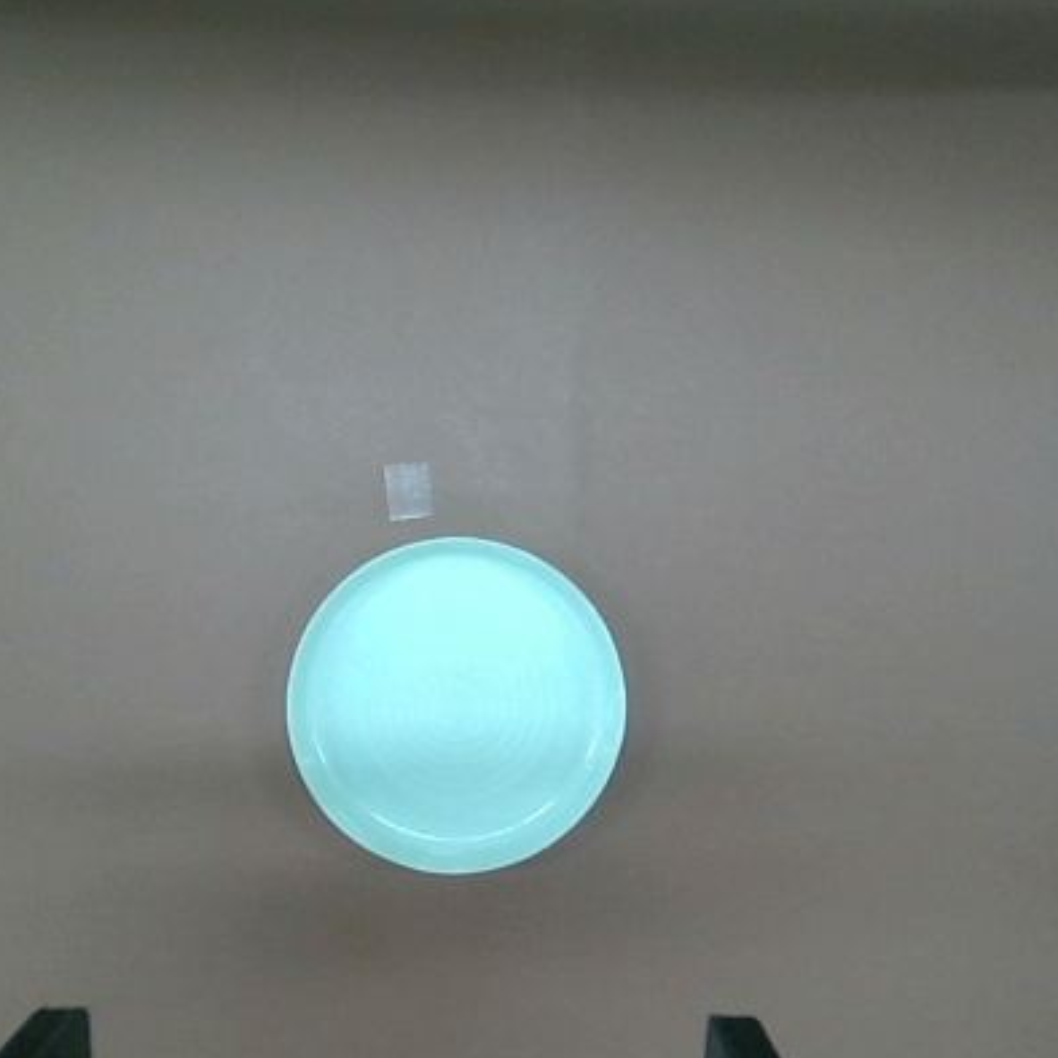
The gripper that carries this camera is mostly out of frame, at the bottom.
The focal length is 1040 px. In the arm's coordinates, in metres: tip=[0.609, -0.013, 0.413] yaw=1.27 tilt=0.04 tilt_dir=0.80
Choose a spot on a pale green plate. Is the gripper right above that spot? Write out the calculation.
Pale green plate: pixel (452, 675)
Where the gripper would land: (423, 679)
Error right in the image ≈ 0.016 m
Error up in the image ≈ 0.002 m
Image right, in the arm's axes = (cos(yaw), sin(yaw)) = (cos(1.27), sin(1.27)) = (0.296, 0.955)
Image up, in the arm's axes = (-sin(yaw), cos(yaw)) = (-0.955, 0.296)
Move = error right × image right + error up × image up = 0.016 × (0.296, 0.955) + 0.002 × (-0.955, 0.296) = (0.003, 0.016) m
New position = tip + move = (0.609, -0.013) + (0.003, 0.016) = (0.612, 0.003) m
Length of the move = √(0.003² + 0.016²) = 0.016 m
Lined up (within 0.02 m)? 0.016 < 0.02, so yes
